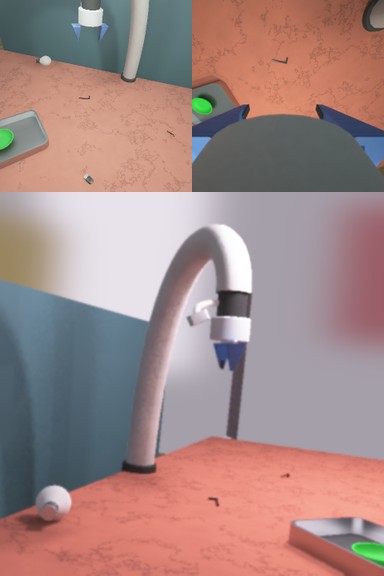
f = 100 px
dist the point at (x=231, y=58) to the bowl at pixel (x=201, y=106)? (Unit: millimeters)
They're about 267 millimetres apart.
dist the hex key at pixel (x=281, y=61) to the tray at pixel (x=207, y=94)? (Unit: millimeters)
They're about 340 millimetres apart.
dist the point at (x=225, y=15) to the point at (x=301, y=94)? (Unit: millimeters)
They're about 366 millimetres apart.
dist the point at (x=272, y=39) to the point at (x=261, y=67)? (Unit: millimeters)
They're about 101 millimetres apart.
dist the point at (x=292, y=31) to the point at (x=326, y=48)? (Unit: millimeters)
They're about 127 millimetres apart.
From where this photo was taken, how far away is the point at (x=225, y=15)? (Unit: millimeters)
The point at (x=225, y=15) sits about 282 millimetres away.
what depth is the tray at pixel (x=207, y=94) at
(Unit: millimeters)
The depth is 401 millimetres.
